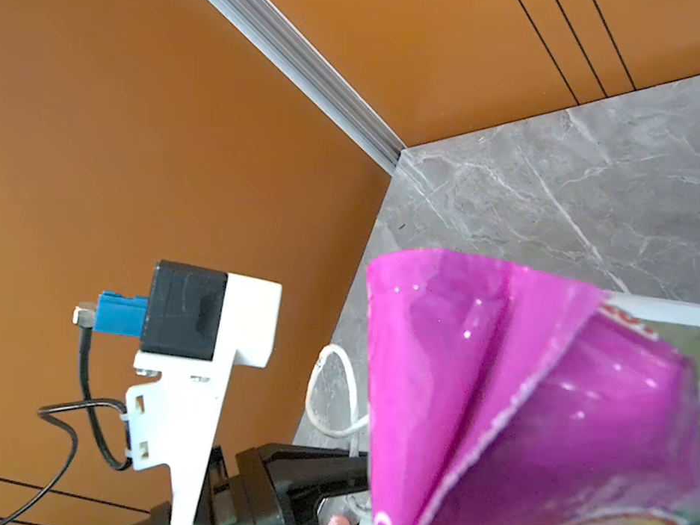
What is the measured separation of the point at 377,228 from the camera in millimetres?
823

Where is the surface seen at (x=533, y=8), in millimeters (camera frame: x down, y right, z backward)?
(-272, 213, -569)

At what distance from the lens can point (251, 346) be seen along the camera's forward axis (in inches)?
7.42

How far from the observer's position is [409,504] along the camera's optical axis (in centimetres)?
7.7

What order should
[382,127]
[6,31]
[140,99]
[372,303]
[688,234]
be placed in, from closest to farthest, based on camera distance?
1. [372,303]
2. [688,234]
3. [6,31]
4. [140,99]
5. [382,127]

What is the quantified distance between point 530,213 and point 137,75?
515 mm

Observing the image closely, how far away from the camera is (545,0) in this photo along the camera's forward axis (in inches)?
21.87

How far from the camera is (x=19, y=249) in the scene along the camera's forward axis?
0.580m

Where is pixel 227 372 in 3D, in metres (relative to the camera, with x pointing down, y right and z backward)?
(0.037, -0.043, -0.182)

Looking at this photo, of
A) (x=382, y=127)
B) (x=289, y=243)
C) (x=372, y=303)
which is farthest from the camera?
(x=382, y=127)

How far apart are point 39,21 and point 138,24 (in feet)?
0.354

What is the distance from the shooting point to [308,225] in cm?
81.7

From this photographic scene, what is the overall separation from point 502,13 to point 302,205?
387mm

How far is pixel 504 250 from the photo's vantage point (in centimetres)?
60.9

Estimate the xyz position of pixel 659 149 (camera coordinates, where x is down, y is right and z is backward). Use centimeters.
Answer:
(-11.3, 33.4, -51.9)

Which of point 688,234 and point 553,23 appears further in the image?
point 553,23

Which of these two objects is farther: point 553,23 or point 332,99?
point 332,99

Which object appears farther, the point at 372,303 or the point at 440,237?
the point at 440,237

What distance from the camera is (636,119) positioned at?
21.98 inches

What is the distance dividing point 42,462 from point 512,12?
727 millimetres

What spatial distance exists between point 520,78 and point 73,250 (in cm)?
59.2

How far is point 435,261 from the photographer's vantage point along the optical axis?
9.4 centimetres

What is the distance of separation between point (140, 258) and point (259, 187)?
19.5 centimetres
